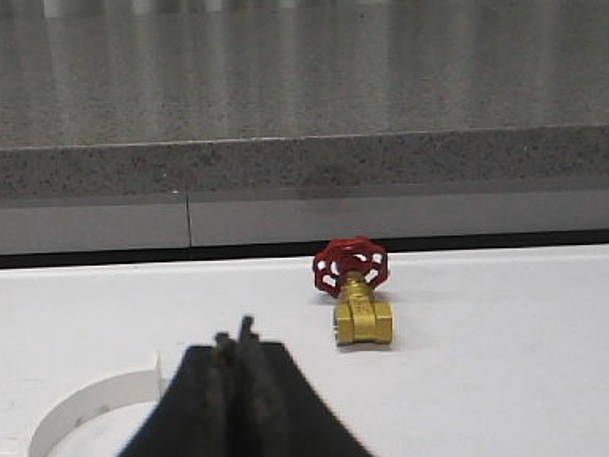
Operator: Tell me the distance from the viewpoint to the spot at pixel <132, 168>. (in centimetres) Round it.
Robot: approx. 56 centimetres
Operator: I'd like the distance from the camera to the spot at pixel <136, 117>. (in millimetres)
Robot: approx. 619 millimetres
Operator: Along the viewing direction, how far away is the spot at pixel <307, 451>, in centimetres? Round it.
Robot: approx. 9 centimetres
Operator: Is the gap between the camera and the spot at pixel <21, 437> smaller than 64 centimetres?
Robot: yep
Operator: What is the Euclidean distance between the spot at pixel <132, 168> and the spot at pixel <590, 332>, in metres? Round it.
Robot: approx. 0.33 metres
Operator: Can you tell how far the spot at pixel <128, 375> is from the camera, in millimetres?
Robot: approx. 431 millimetres
